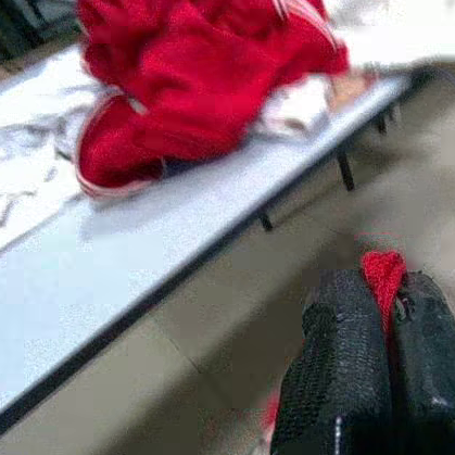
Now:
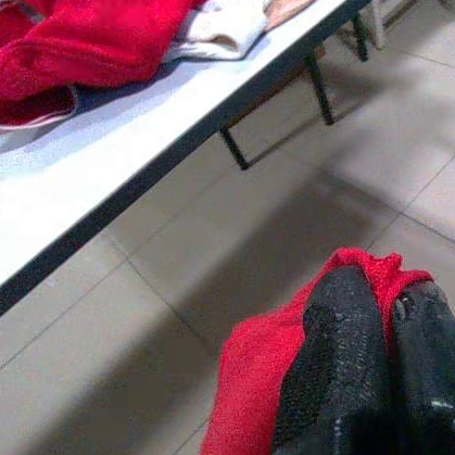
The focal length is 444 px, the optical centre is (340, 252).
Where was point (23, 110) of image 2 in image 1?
[123, 177]
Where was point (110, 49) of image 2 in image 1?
[201, 129]
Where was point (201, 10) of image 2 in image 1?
[273, 97]
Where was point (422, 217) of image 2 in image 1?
[441, 280]
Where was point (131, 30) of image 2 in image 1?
[219, 115]
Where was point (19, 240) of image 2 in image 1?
[122, 284]
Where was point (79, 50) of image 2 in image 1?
[178, 130]
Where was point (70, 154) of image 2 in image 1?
[161, 214]
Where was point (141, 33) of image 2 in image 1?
[226, 116]
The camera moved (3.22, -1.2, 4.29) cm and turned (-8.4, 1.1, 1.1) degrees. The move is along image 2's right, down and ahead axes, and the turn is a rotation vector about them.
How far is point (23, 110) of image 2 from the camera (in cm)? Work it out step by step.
Match in image 1: (123, 177)
Lens distortion: small
Without the rotation = (123, 177) rotated by (8.4, -1.1, -1.1) degrees = (102, 111)
Parallax in x = 102 - 23 = 79 px
Pixels from centre = 102 - 340 = -238 px
Depth = (focal length · move right - pixels from centre · move ahead) / parallax = (444 · 3.22 - (-238) · 4.29) / 79 = (1429.68 - (-1021.02)) / 79 = 2450.7 / 79 = 31.0 cm
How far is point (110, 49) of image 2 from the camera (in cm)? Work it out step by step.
Match in image 1: (201, 129)
Lens distortion: small
Without the rotation = (201, 129) rotated by (8.4, -1.1, -1.1) degrees = (181, 57)
Parallax in x = 181 - 110 = 71 px
Pixels from centre = 181 - 340 = -159 px
Depth = (focal length · move right - pixels from centre · move ahead) / parallax = (444 · 3.22 - (-159) · 4.29) / 71 = (1429.68 - (-682.11)) / 71 = 2111.79 / 71 = 29.7 cm
